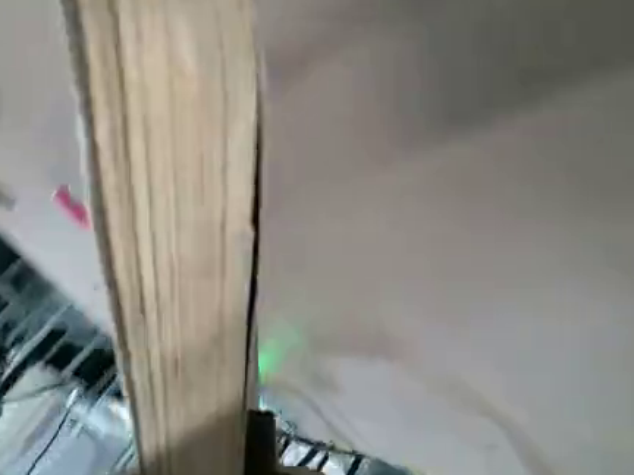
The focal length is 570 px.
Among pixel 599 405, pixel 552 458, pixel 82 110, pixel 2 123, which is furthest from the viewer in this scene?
pixel 2 123

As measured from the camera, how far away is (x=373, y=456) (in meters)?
1.146

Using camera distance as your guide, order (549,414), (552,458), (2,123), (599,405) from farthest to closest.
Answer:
(2,123) → (552,458) → (549,414) → (599,405)

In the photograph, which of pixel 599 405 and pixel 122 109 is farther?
pixel 599 405

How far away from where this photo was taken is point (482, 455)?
86.2 cm

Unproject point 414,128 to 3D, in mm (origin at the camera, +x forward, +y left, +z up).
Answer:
(478, -79, 90)

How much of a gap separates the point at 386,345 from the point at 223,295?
71.1 cm

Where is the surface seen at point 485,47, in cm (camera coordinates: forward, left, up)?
(39.5, -11.2, 12.9)

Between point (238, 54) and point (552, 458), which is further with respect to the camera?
point (552, 458)

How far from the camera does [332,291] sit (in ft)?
2.465

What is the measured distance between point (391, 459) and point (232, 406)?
1098 millimetres

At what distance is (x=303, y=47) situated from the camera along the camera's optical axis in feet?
1.570

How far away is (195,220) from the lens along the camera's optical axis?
0.081 m

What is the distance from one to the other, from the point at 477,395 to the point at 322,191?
13.49 inches

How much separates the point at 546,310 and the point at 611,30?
0.283m

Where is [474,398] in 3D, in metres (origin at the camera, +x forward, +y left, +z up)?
(0.747, -0.199, -0.205)

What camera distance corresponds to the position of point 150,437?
0.085 m

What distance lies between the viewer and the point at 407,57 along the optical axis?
433 millimetres

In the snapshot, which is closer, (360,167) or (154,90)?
(154,90)

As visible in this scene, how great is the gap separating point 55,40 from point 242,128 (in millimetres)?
719

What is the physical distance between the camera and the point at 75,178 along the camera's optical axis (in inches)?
38.44

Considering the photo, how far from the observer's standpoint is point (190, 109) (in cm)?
7.7

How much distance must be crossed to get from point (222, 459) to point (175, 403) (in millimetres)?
14
